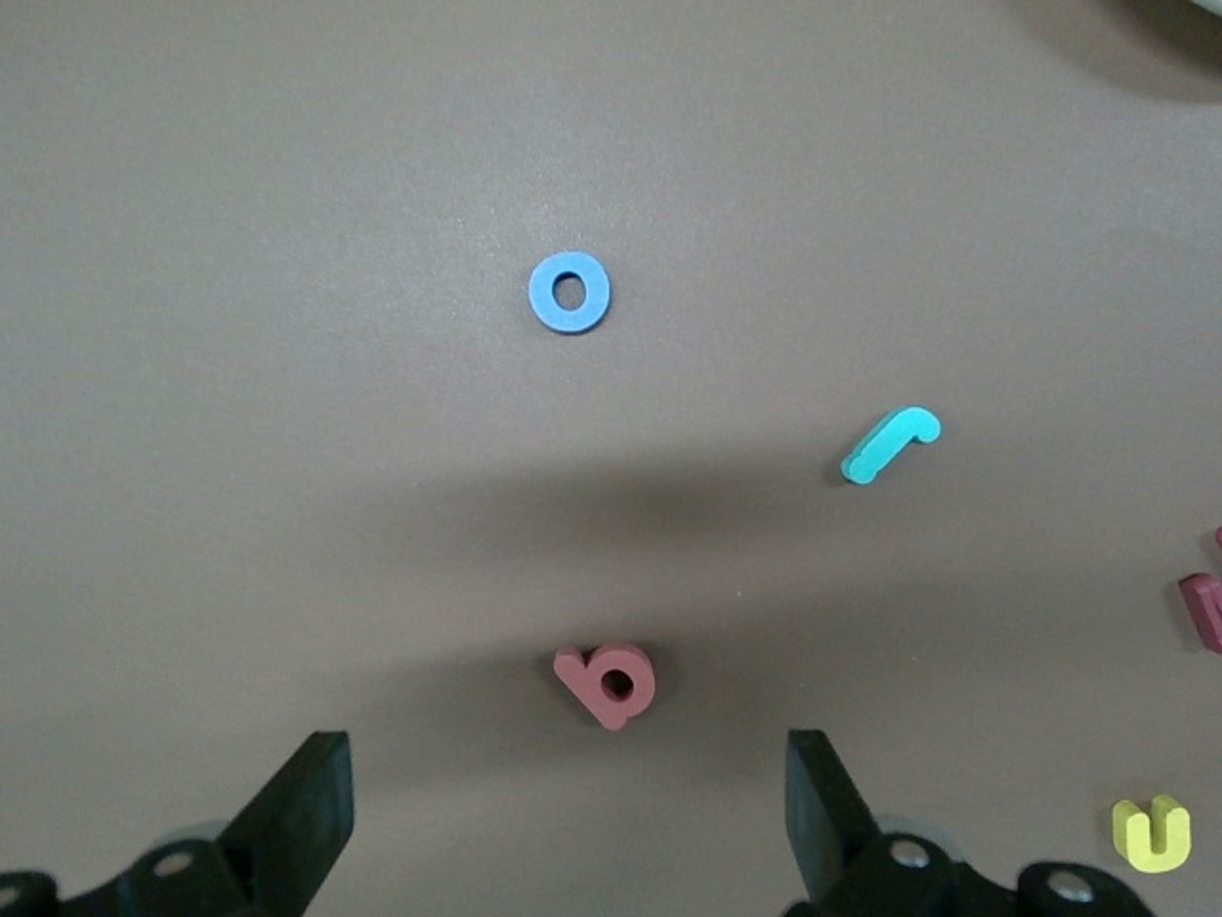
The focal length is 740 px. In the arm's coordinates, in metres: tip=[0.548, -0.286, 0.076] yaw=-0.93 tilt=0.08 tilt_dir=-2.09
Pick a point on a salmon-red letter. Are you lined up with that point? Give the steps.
Salmon-red letter: at (608, 682)
Spot straight below the gripper: (578, 614)
Error right in the image ≈ 0.009 m
Error up in the image ≈ -0.024 m
Image right, in the arm's axes = (cos(yaw), sin(yaw)) = (cos(-0.93), sin(-0.93)) = (0.598, -0.802)
Image up, in the arm's axes = (-sin(yaw), cos(yaw)) = (0.802, 0.598)
Move = error right · image right + error up · image up = 0.009 · (0.598, -0.802) + (-0.024) · (0.802, 0.598) = (-0.014, -0.022) m
Target = tip + move = (0.548, -0.286) + (-0.014, -0.022) = (0.534, -0.308) m
Distance to move = √((-0.014)² + (-0.022)²) = 0.026 m
Lined up (within 0.02 m)? 0.026 ≥ 0.02, so no
